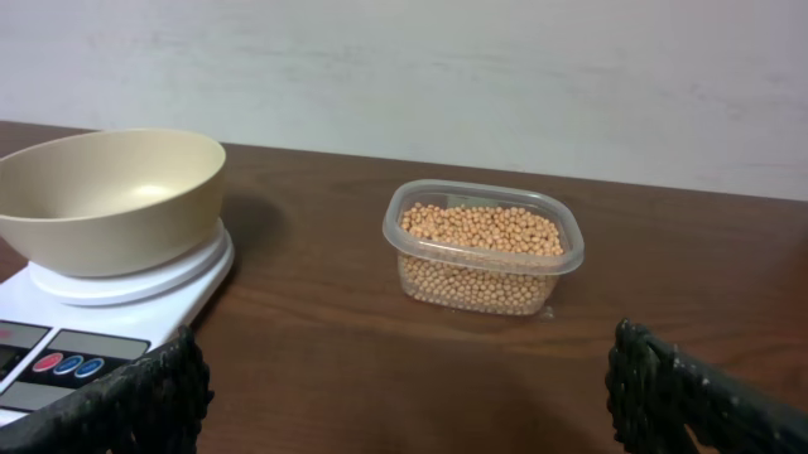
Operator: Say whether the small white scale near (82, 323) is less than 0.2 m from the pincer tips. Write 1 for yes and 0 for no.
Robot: 0
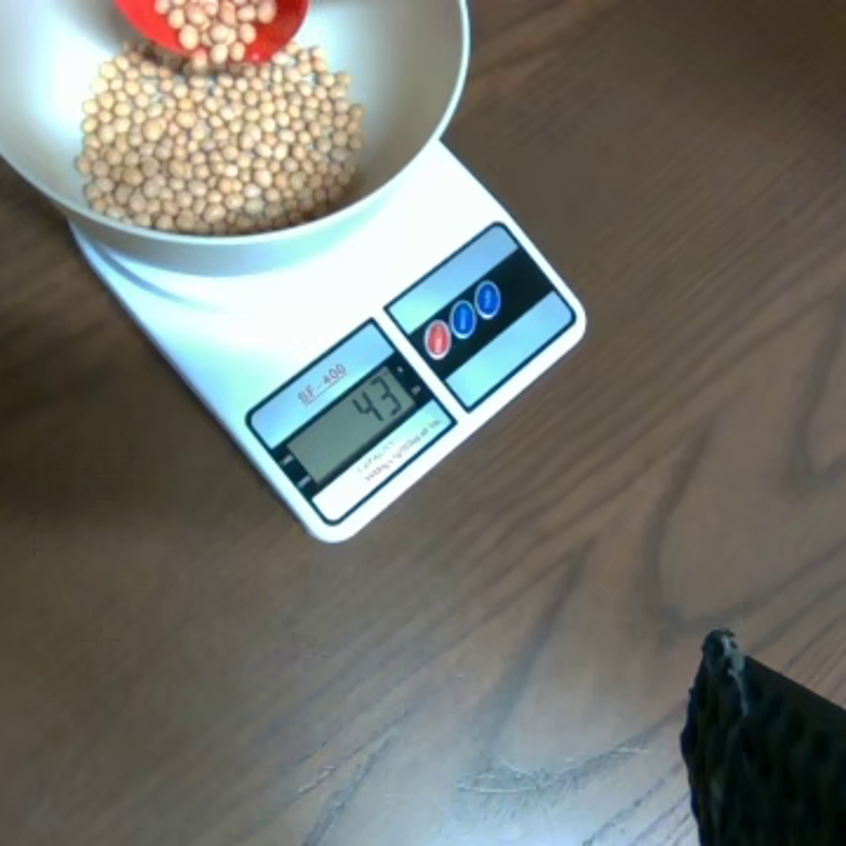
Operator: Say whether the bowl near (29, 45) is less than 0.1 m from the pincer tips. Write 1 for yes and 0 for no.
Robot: 0
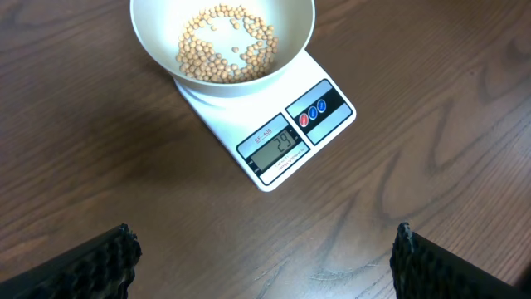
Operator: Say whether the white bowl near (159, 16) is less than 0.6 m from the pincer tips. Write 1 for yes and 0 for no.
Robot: 1
